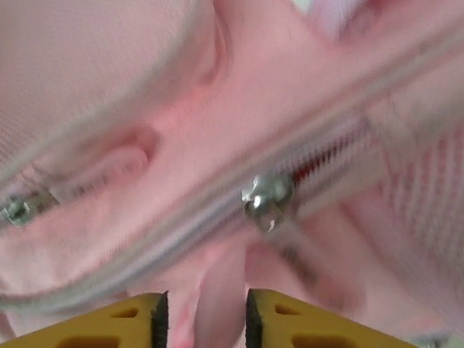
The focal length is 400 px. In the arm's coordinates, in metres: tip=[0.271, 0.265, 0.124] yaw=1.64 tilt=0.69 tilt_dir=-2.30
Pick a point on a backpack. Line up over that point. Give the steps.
Backpack: at (86, 26)
Spot straight below the gripper: (258, 288)
Error right in the picture ≈ -0.061 m
Error up in the picture ≈ 0.087 m
Picture right, in the arm's axes = (cos(yaw), sin(yaw)) = (cos(1.64), sin(1.64)) = (-0.069, 0.998)
Picture up, in the arm's axes = (-sin(yaw), cos(yaw)) = (-0.998, -0.069)
Move = error right · picture right + error up · picture up = -0.061 · (-0.069, 0.998) + 0.087 · (-0.998, -0.069) = (-0.083, -0.067) m
Target = tip + move = (0.271, 0.265) + (-0.083, -0.067) = (0.188, 0.198) m
Length of the move = √((-0.083)² + (-0.067)²) = 0.107 m
Lined up before moving (within 0.02 m)? 0.107 ≥ 0.02, so no
